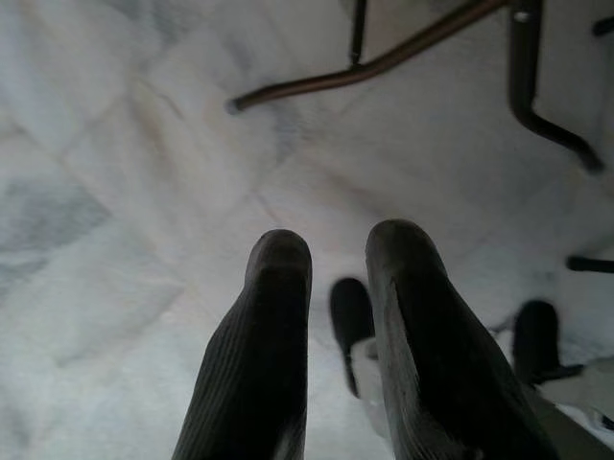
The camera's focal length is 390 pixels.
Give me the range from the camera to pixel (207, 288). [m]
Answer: about 0.668 m
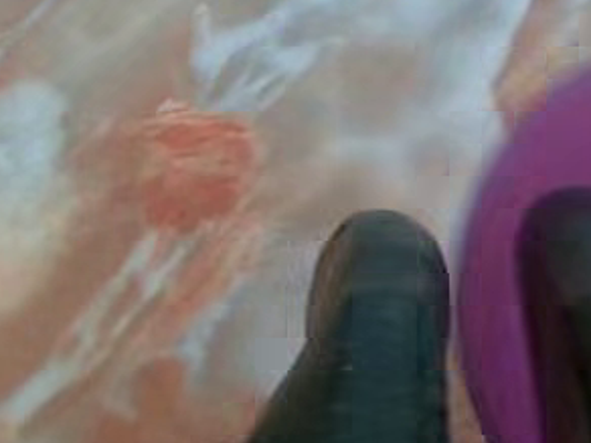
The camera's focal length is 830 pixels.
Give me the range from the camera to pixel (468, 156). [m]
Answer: about 0.211 m
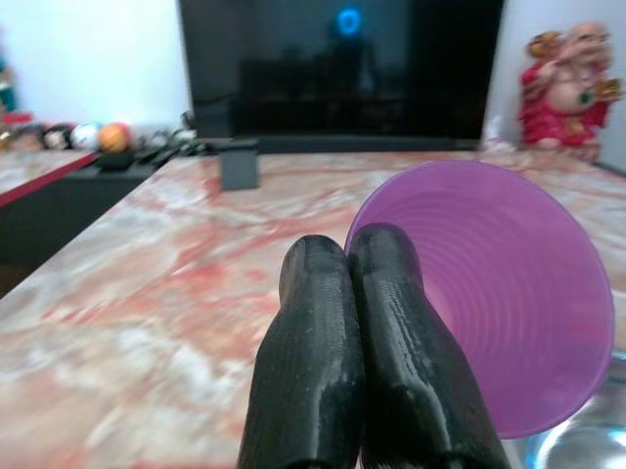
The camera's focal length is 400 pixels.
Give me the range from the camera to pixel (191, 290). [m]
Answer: about 0.406 m
